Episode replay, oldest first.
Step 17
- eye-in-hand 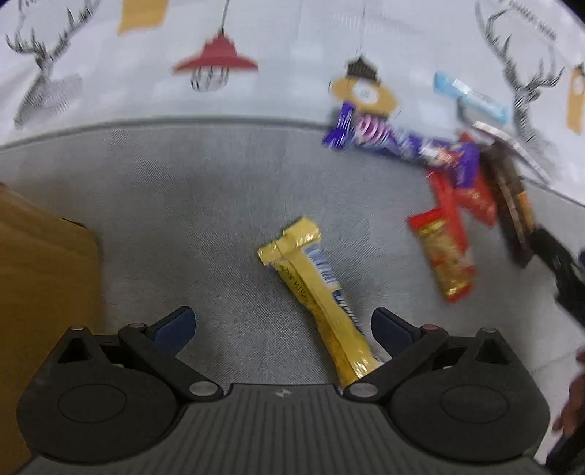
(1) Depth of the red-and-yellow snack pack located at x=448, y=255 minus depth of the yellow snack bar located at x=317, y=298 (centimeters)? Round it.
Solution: Around 3 centimeters
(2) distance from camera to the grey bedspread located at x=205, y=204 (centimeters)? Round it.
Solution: Around 18 centimeters
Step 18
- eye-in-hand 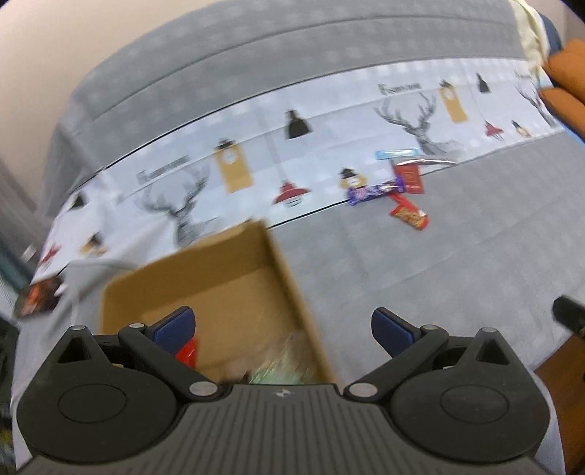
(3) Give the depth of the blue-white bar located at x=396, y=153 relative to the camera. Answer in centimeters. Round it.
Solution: Around 58 centimeters
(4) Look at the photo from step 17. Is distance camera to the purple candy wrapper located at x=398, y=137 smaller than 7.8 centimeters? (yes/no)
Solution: No
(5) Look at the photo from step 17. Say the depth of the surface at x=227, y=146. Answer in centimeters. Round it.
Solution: Around 19 centimeters
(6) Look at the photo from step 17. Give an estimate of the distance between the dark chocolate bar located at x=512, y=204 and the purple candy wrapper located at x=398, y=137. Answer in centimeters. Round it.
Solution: Around 13 centimeters
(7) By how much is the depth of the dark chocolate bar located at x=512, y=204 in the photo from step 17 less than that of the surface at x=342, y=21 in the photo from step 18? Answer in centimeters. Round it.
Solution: 29 centimeters
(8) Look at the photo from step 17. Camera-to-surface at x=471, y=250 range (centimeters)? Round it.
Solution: Around 18 centimeters
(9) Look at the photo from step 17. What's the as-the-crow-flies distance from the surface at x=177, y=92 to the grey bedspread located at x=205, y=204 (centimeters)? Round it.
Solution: Around 11 centimeters
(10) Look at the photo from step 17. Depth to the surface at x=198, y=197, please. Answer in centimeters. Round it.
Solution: Around 18 centimeters
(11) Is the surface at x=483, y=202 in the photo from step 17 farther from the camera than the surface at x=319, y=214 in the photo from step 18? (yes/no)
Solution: No
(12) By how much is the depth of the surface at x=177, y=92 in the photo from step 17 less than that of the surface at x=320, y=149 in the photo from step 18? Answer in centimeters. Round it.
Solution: 40 centimeters
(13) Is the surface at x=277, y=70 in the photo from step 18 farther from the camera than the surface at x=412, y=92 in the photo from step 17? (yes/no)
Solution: Yes
